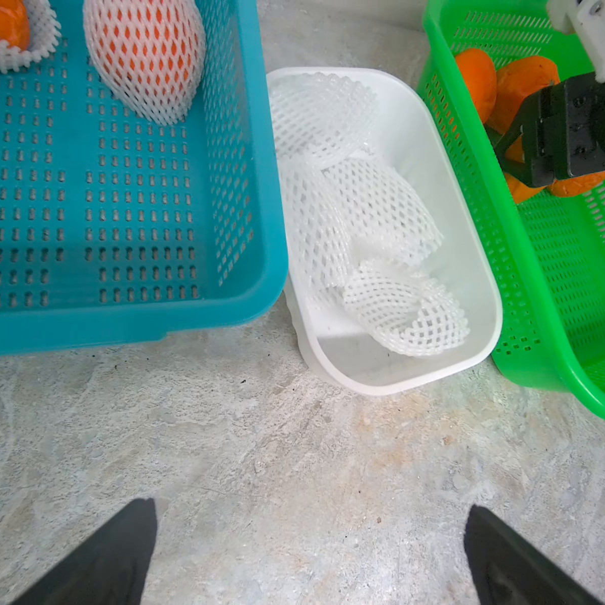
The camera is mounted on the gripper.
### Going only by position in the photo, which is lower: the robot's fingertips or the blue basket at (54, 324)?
the robot's fingertips

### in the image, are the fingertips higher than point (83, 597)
yes

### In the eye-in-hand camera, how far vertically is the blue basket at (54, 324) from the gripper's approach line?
0.022 m up

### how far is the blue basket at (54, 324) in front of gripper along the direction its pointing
0.062 m

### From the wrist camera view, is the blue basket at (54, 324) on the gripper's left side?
yes

